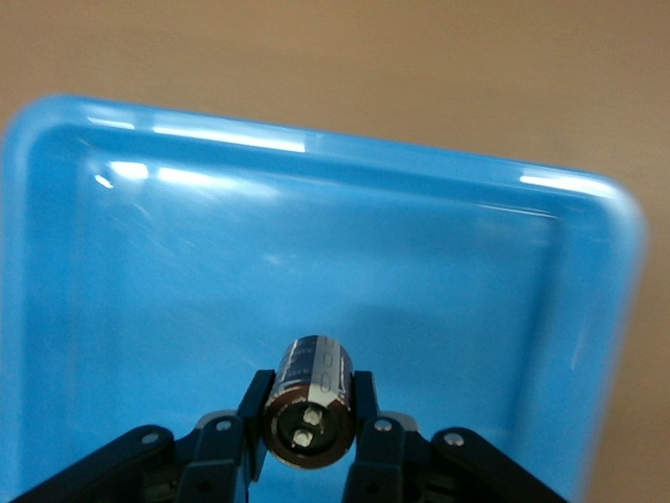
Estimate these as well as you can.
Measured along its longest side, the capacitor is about 4.9 cm.
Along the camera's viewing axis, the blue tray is 23.7 cm out.
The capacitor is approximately 2.7 cm in width.
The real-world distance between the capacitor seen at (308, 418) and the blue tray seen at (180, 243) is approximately 14.9 cm.
